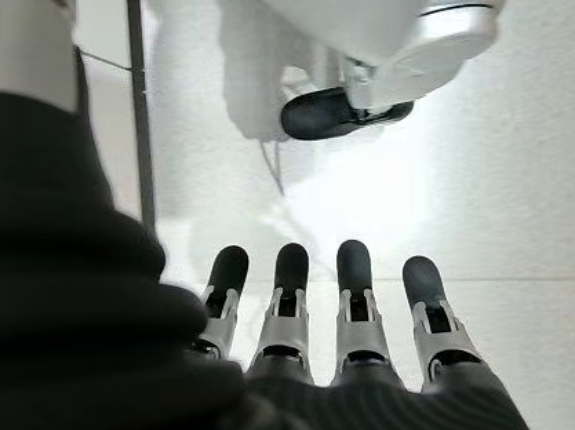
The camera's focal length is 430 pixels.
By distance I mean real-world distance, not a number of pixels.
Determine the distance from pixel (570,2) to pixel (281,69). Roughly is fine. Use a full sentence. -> Measured point to point, pixel (570,2) and pixel (281,69) are 47 cm apart.
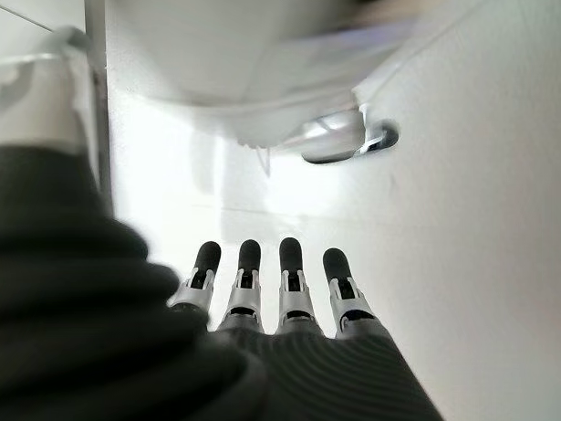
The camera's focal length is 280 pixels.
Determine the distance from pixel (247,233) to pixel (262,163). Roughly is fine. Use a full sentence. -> Measured point to point, pixel (247,233) and pixel (262,163) are 16 cm apart.
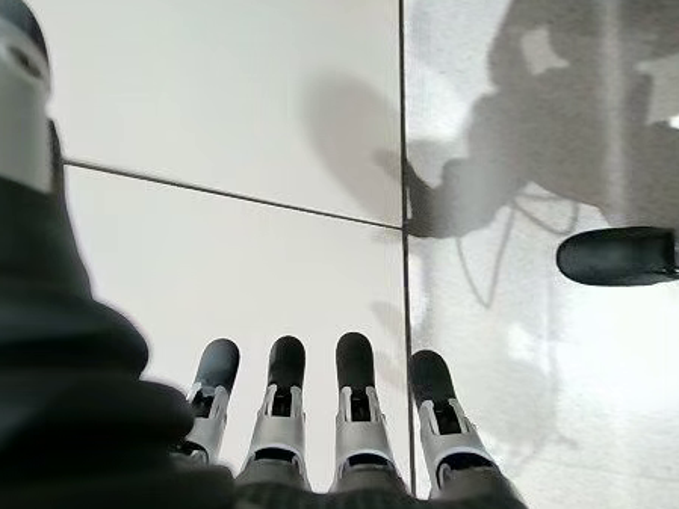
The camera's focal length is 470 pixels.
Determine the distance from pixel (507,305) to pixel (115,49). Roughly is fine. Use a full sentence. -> Measured point to point, pixel (507,305) and pixel (115,49) are 53 cm apart.
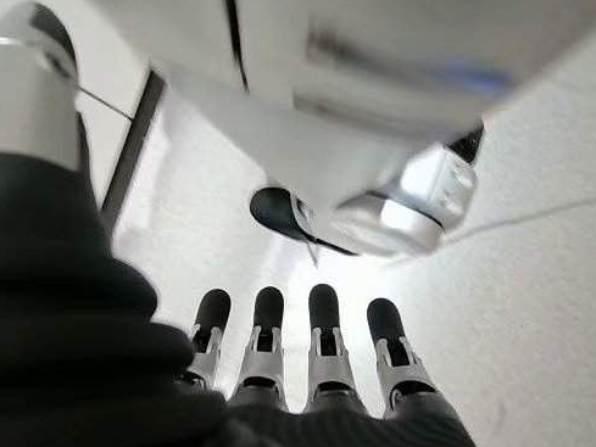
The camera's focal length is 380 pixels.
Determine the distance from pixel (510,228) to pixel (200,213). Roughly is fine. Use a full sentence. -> Measured point to point, pixel (510,228) and pixel (200,213) are 50 cm apart.
